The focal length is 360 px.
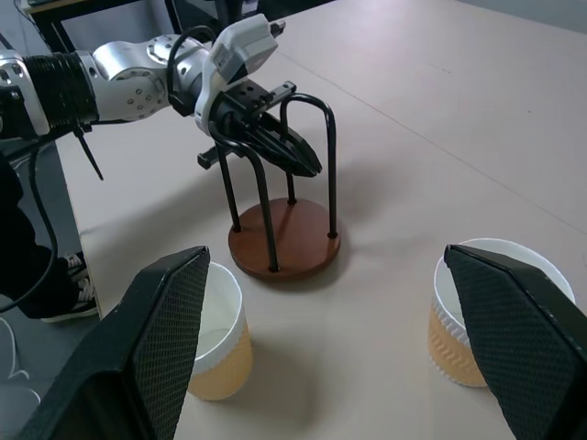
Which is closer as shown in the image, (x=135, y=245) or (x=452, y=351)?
(x=452, y=351)

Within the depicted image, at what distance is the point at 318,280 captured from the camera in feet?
1.025

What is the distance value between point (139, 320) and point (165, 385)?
15mm

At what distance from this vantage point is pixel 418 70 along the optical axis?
1.817 ft

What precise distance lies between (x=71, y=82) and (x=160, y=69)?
0.074 metres

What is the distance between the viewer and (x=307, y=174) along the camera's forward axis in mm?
305

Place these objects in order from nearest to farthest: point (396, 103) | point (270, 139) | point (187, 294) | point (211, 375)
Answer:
point (187, 294) < point (211, 375) < point (270, 139) < point (396, 103)

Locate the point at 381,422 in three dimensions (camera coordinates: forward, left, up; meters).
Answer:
(0.233, -0.060, -0.131)

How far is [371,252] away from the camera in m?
0.324

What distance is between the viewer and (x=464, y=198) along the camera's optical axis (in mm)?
352

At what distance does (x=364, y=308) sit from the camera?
29.0cm

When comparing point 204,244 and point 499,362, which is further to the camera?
point 204,244

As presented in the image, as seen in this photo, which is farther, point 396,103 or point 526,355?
point 396,103

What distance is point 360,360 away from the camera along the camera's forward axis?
0.262 m

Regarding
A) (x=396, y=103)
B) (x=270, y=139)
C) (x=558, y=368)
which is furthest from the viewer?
(x=396, y=103)

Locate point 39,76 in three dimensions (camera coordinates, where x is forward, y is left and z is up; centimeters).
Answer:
(28.7, 20.0, 11.5)

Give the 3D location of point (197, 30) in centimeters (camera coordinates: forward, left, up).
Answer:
(33.5, 8.5, 17.7)

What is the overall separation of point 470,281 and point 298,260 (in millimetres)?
231

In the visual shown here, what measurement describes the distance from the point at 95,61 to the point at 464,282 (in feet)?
1.121

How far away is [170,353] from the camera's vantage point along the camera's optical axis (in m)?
0.071

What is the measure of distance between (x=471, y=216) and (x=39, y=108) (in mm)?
385

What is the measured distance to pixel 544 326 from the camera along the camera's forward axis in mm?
64

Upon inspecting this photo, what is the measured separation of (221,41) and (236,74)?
0.087ft
